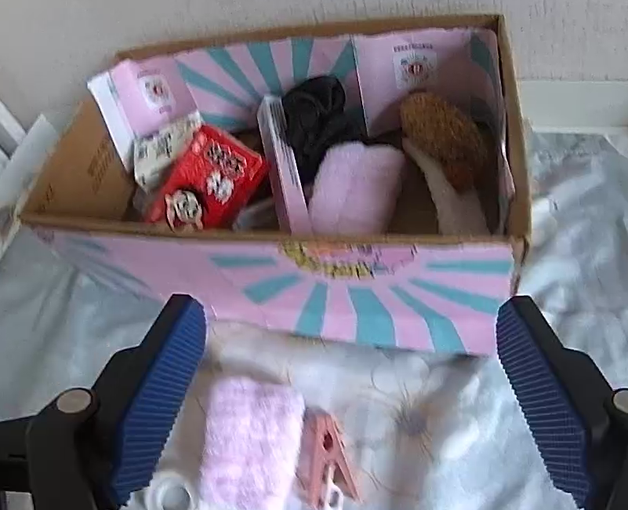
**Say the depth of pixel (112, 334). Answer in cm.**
32.5 cm

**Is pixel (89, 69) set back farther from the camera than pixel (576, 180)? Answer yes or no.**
yes

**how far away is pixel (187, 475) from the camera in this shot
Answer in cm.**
25.8 cm

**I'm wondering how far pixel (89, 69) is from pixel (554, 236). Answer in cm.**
39.0 cm

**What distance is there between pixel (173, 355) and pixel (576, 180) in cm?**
27.8 cm

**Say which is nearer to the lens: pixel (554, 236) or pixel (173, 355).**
pixel (173, 355)

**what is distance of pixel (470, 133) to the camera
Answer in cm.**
26.4 cm

